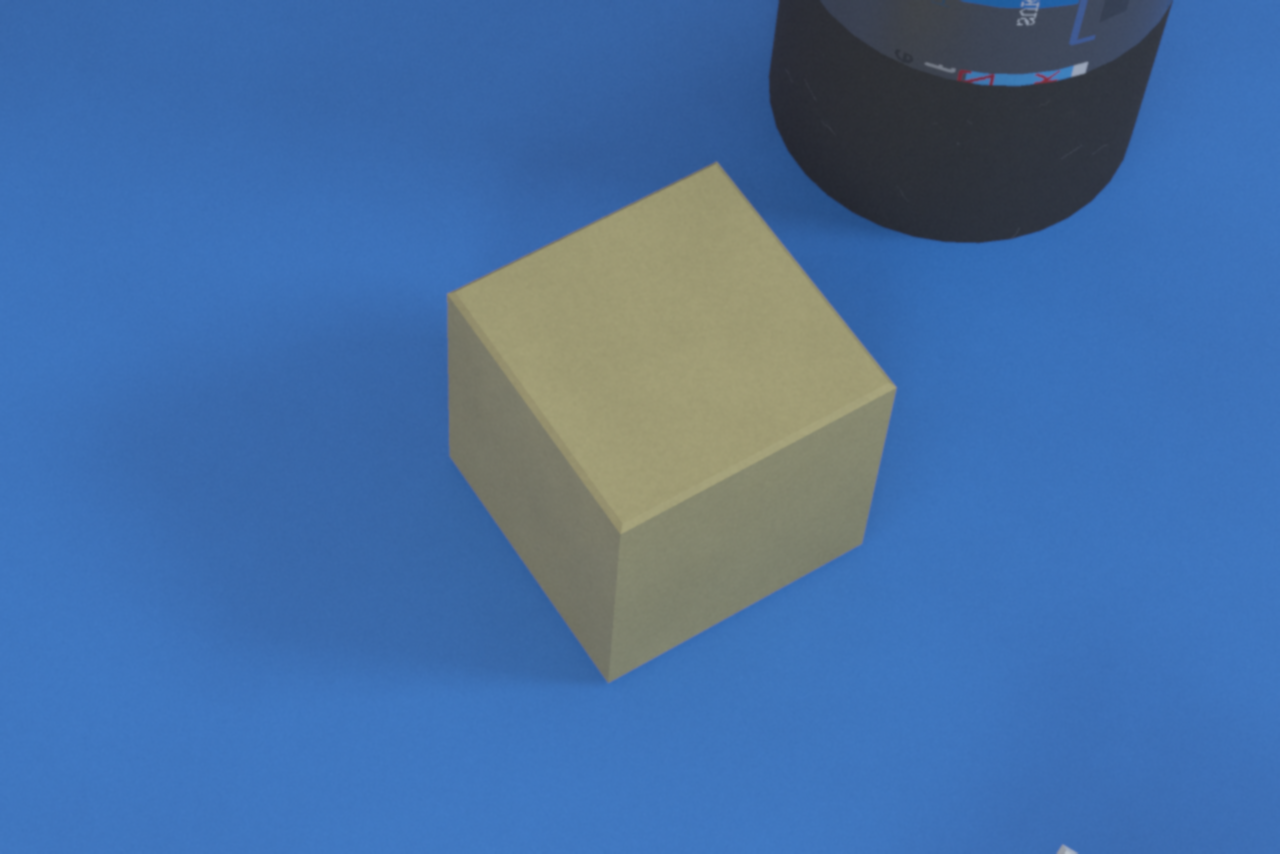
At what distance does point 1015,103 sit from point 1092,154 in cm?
2.6

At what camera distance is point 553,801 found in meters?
0.42

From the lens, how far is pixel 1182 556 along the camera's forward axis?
443mm

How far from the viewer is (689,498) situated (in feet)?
1.29

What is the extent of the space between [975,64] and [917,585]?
7.7 cm

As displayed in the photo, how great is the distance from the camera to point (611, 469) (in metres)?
0.40

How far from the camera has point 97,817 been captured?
16.27 inches

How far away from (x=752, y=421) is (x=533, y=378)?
1.18 inches

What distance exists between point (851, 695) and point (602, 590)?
0.143ft

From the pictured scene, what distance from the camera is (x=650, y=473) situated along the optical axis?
0.40m

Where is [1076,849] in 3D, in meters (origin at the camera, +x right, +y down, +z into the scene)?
(0.061, 0.059, 0.418)

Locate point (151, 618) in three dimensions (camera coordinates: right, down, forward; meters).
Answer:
(-0.070, 0.028, 0.430)

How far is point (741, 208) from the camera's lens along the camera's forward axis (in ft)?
1.37

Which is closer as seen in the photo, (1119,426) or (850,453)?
(850,453)

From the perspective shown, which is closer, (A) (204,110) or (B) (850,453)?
(B) (850,453)

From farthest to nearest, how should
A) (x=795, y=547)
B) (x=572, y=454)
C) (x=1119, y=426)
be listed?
(x=1119, y=426) > (x=795, y=547) > (x=572, y=454)

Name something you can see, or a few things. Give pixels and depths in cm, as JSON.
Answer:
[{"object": "cube", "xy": [664, 417], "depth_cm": 40.0}]

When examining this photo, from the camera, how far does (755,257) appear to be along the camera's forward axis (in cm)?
41.4
